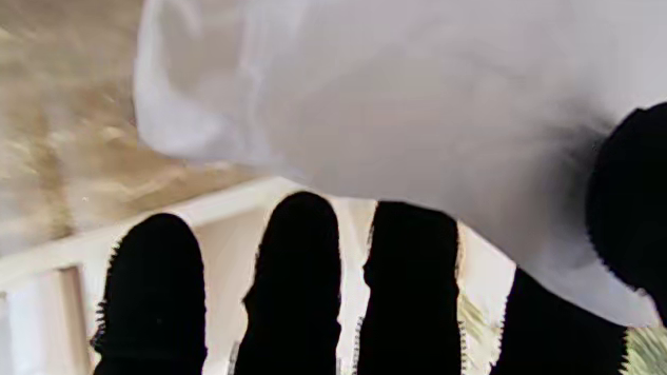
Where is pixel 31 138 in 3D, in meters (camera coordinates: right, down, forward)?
(-0.118, -0.019, 0.241)

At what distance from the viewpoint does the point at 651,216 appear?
69mm

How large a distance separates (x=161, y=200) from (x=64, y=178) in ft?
0.443

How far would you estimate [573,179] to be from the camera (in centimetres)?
9.6

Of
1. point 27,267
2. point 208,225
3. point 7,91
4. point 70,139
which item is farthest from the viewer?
point 27,267

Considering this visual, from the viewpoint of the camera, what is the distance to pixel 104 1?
0.510 ft

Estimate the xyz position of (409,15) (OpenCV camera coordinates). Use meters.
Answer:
(0.014, -0.031, 0.107)

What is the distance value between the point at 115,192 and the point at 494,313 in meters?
0.272

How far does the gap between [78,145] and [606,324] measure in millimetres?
232

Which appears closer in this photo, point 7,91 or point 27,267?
point 7,91

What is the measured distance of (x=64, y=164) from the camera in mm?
288

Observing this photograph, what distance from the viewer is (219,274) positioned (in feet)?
1.730

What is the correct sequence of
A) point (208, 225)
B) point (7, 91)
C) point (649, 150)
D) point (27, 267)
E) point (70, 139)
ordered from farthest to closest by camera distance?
point (27, 267) > point (208, 225) > point (70, 139) > point (7, 91) > point (649, 150)

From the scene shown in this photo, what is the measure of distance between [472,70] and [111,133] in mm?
193

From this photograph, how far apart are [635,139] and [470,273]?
35.6cm

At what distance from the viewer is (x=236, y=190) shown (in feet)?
1.488

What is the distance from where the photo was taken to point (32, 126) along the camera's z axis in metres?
0.228

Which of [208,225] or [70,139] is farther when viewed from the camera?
[208,225]

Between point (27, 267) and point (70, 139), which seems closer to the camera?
point (70, 139)

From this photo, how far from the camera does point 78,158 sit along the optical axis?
0.281m

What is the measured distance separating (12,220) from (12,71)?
23.6 cm

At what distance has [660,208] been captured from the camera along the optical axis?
6.8 centimetres

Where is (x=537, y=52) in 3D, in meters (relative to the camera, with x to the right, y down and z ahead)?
(0.038, -0.025, 0.104)
